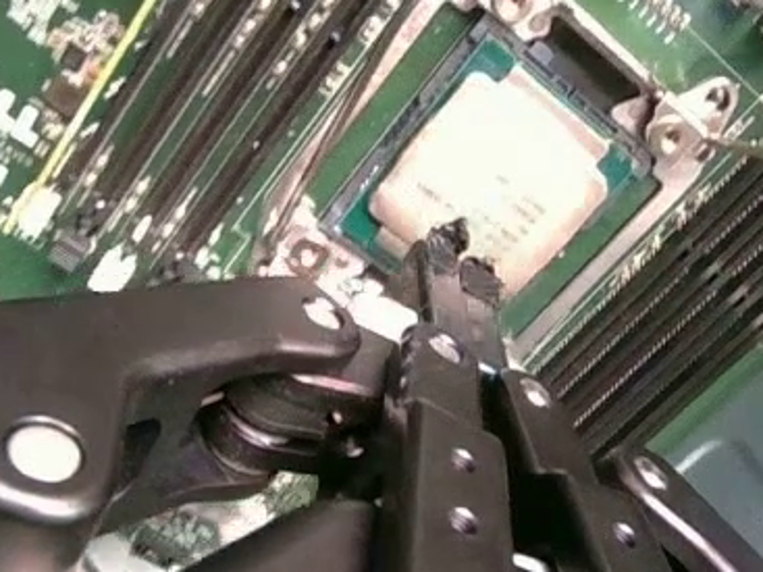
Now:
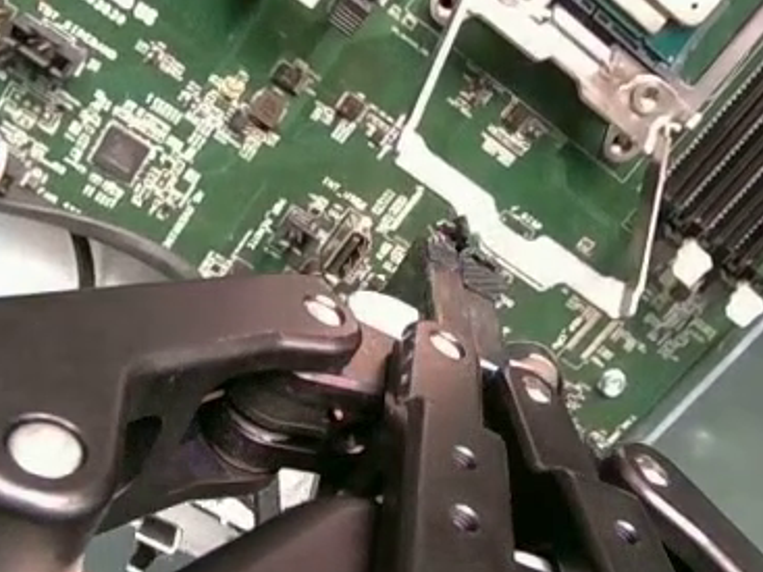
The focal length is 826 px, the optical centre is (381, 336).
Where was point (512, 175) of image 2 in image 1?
hidden
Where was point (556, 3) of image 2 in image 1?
[367, 275]
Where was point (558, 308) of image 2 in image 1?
hidden
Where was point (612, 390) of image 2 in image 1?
out of view
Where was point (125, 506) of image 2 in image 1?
on the gripper
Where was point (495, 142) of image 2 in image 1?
hidden
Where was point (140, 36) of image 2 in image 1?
out of view
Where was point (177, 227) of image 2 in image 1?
hidden
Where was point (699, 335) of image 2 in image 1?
hidden
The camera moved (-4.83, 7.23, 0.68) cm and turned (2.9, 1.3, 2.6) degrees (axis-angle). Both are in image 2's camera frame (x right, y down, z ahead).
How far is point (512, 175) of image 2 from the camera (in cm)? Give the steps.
Same point in image 1: hidden, so can't triangulate
Depth by eye ≈ 21.1 cm
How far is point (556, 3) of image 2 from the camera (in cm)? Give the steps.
Same point in image 1: (367, 275)
Lens distortion: small
Without the rotation = (367, 275) rotated by (-2.9, -1.3, -2.6) degrees = (347, 318)
Parallax in y = 318 − 3 = 315 px
Pixels from centre = 318 − 336 = -18 px
Depth = (focal length × move down − pixels from centre × move ahead) ÷ parallax = (826 × 7.23 − (-18) × 0.68) ÷ 315 = (5971.98 − (-12.24)) ÷ 315 = 5984.22 ÷ 315 = 19.0 cm
